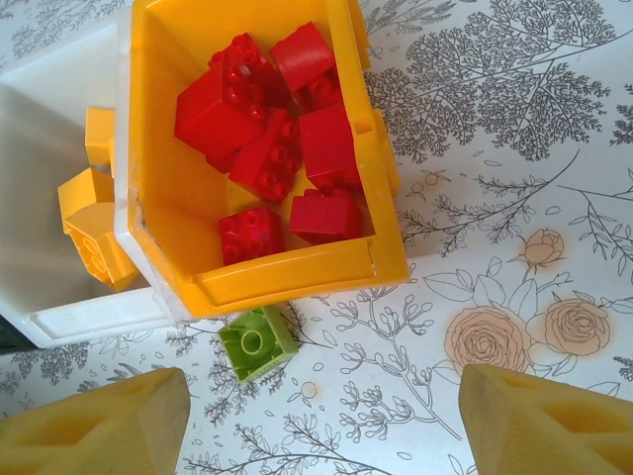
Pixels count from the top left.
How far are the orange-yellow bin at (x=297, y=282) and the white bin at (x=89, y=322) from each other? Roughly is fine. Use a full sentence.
The distance of the orange-yellow bin at (x=297, y=282) from the white bin at (x=89, y=322) is about 14 cm.
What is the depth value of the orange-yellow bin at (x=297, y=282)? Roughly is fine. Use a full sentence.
The distance between the camera and the orange-yellow bin at (x=297, y=282) comes out to 19 cm.
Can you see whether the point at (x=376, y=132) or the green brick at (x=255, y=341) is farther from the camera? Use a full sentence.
Of the point at (x=376, y=132) and the green brick at (x=255, y=341), the more distant from the viewpoint is the green brick at (x=255, y=341).
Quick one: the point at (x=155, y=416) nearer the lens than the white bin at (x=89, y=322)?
Yes.
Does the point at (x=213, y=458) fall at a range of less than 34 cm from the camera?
Yes.
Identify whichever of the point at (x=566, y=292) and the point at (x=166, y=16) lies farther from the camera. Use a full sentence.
When the point at (x=566, y=292) and the point at (x=166, y=16) are compared by camera distance, the farther is the point at (x=166, y=16).
